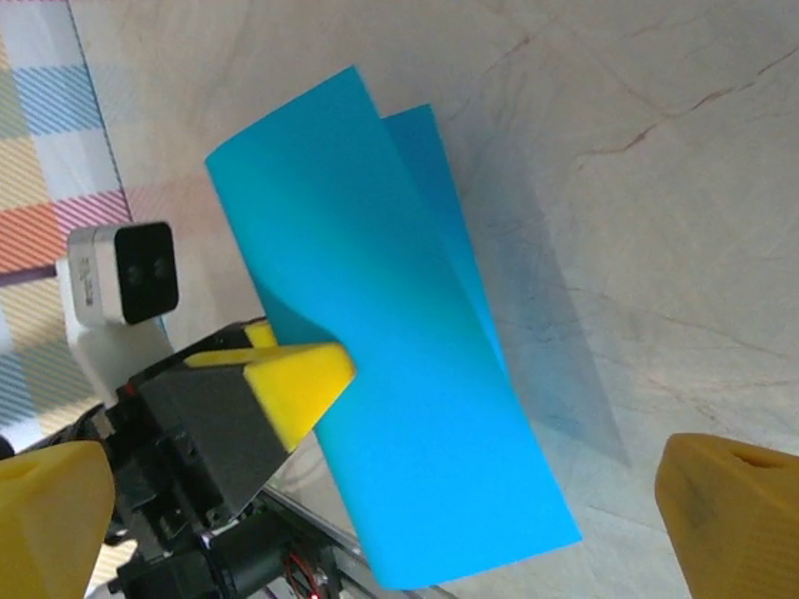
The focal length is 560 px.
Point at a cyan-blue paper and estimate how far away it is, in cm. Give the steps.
Position in the image: (338, 195)
Edge pixels: (303, 96), (480, 570)
Size in pixels = √((480 - 303)² + (570 - 96)²) = 506 px
Real size ≈ 18.8 cm
Depth = focal length · real size / size in pixels = 560 · 18.8 / 506 = 20.8 cm
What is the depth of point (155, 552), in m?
0.206
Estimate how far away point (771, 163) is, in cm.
15.0
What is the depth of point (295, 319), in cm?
21.5
